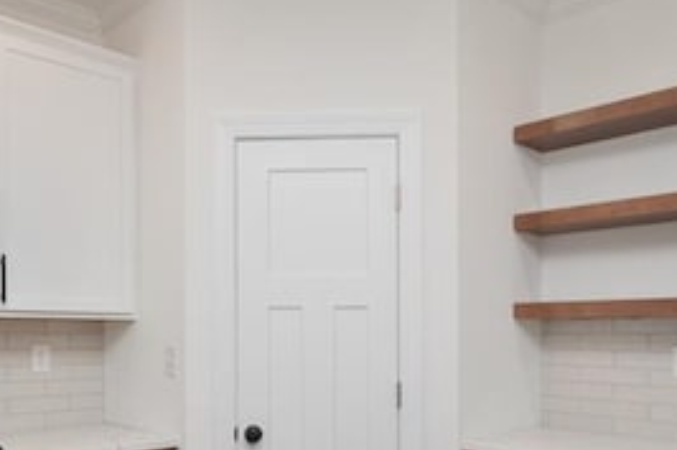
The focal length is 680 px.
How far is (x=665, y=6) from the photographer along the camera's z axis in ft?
10.1

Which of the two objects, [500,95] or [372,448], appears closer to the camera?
[372,448]

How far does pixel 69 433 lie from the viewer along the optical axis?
270 cm

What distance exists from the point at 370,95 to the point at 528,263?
1.06 metres

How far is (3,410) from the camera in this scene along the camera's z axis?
2.71m

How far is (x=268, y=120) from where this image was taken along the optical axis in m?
2.74

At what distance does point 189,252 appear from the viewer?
2.67 meters

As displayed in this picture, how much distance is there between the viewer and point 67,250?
107 inches

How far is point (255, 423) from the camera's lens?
2583 mm

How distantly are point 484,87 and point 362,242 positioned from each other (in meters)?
0.85

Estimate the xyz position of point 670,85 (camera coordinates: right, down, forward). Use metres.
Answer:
(1.34, -0.54, 2.99)

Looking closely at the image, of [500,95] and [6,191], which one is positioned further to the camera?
[500,95]

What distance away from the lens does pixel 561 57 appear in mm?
3348

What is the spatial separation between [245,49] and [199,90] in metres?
0.24

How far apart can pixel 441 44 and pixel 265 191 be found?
0.89 meters

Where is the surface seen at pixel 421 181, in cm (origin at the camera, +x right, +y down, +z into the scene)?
(31, -15, 273)

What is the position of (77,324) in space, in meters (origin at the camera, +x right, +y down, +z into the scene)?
(-1.21, 0.46, 3.00)

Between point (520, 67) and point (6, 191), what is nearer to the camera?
point (6, 191)

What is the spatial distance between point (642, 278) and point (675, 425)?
0.62 metres

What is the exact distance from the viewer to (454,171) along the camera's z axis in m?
2.75

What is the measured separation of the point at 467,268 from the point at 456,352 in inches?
13.5
